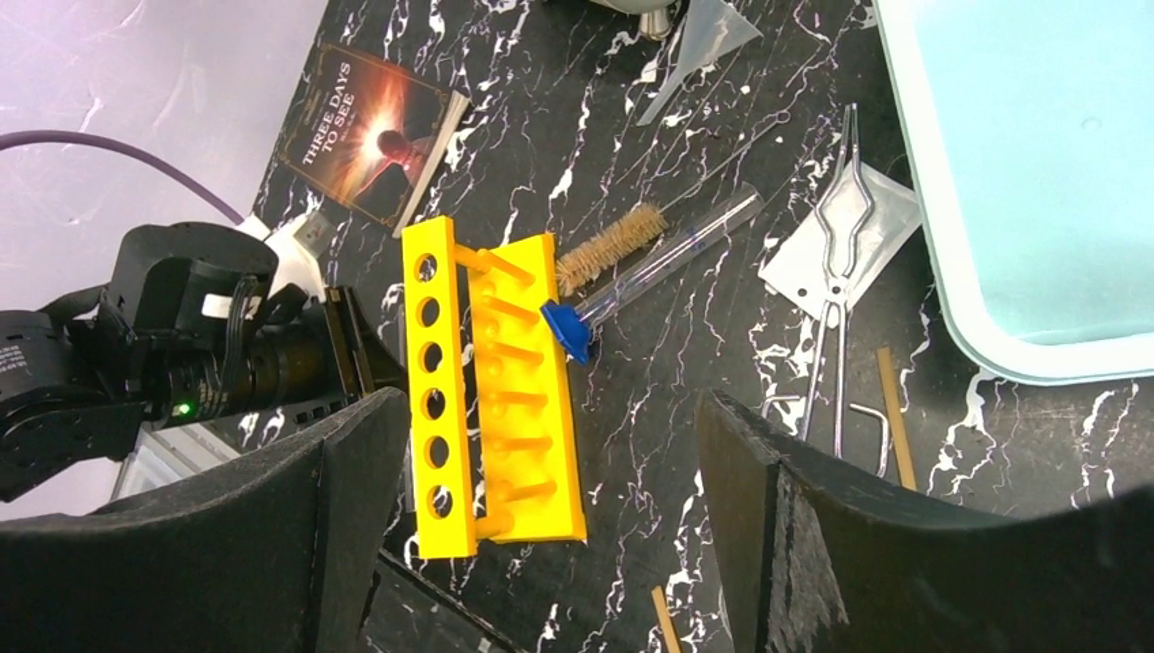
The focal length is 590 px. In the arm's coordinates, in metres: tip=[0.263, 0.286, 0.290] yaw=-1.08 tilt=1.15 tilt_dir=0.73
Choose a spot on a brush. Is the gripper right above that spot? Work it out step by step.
Brush: pixel (638, 227)
Going straight down, the gripper lands at: (756, 436)
Offset right in the image ~ -0.068 m
Offset up in the image ~ 0.149 m
Image right, in the arm's axes = (cos(yaw), sin(yaw)) = (cos(-1.08), sin(-1.08)) = (0.471, -0.882)
Image up, in the arm's axes = (-sin(yaw), cos(yaw)) = (0.882, 0.471)
Move = offset right * image right + offset up * image up = -0.068 * (0.471, -0.882) + 0.149 * (0.882, 0.471) = (0.099, 0.130) m
Goal = tip + move = (0.263, 0.286) + (0.099, 0.130) = (0.362, 0.416) m
Distance to move = sqrt(0.099**2 + 0.130**2) = 0.163 m
Lined up (within 0.02 m)? 0.163 >= 0.02, so no
